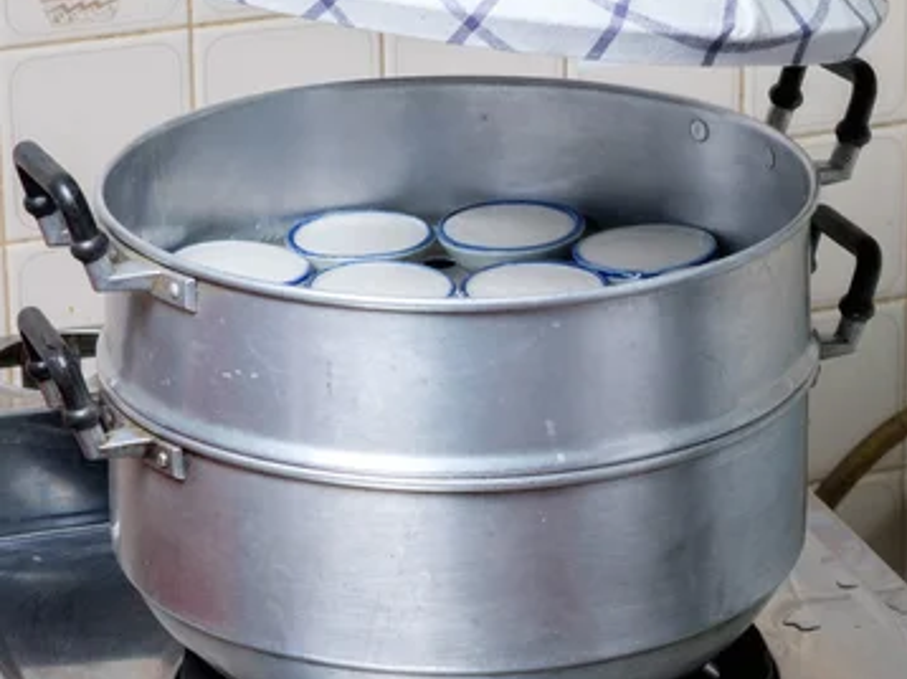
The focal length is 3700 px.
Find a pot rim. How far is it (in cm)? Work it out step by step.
Pixel: (467, 305)
Edges: (97, 214), (817, 198)
Apparent span = sqrt((817 - 97)^2 + (214 - 198)^2) = 720 px
True span: about 30.9 cm
Depth = focal length * true span / apparent span = 3700 * 30.9 / 720 = 158.8 cm
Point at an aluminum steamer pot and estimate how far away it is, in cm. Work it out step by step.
Pixel: (457, 411)
Edges: (69, 419), (852, 343)
Apparent span = sqrt((852 - 69)^2 + (419 - 343)^2) = 787 px
True span: about 33.7 cm
Depth = focal length * true span / apparent span = 3700 * 33.7 / 787 = 158.4 cm
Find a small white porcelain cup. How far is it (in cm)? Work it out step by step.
Pixel: (507, 231)
Edges: (437, 236), (583, 226)
Apparent span = sqrt((583 - 437)^2 + (236 - 226)^2) = 146 px
True span: about 7.1 cm
Depth = focal length * true span / apparent span = 3700 * 7.1 / 146 = 179.9 cm
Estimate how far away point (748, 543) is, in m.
1.630
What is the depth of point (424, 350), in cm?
152.9
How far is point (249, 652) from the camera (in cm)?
161.3
